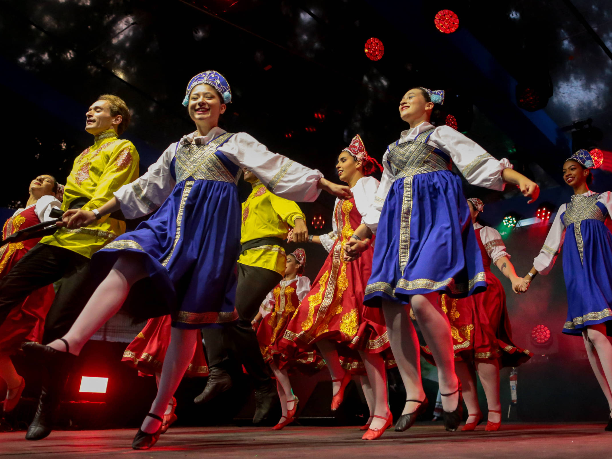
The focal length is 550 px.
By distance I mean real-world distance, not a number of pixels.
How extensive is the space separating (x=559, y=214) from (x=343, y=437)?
2.57 meters

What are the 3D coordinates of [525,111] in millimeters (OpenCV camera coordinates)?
(2737, -1474, 6825)

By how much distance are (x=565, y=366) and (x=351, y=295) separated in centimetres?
478

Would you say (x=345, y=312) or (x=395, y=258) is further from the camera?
(x=345, y=312)

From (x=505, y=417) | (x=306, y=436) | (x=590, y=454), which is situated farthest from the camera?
(x=505, y=417)

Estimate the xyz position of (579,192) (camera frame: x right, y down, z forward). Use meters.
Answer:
(2.06, -0.28, 4.12)

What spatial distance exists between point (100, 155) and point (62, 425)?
2760mm

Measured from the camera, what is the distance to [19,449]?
6.38 feet

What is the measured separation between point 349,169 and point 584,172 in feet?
5.84

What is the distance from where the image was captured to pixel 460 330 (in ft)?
12.6

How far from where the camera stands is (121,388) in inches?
206

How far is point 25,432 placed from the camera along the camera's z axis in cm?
408

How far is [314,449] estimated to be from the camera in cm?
175

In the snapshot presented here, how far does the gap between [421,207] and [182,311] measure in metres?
1.17

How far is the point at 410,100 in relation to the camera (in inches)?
115

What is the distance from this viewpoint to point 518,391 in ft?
24.4

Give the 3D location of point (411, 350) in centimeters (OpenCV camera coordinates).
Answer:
(48, 55, 250)

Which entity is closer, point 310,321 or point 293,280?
point 310,321

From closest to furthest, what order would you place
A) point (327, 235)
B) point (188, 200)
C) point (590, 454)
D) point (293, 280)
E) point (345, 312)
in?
point (590, 454), point (188, 200), point (345, 312), point (327, 235), point (293, 280)

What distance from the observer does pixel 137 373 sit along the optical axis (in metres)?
5.20

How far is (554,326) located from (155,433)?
651 cm

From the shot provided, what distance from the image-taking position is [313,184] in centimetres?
236

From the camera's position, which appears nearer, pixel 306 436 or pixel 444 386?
pixel 444 386
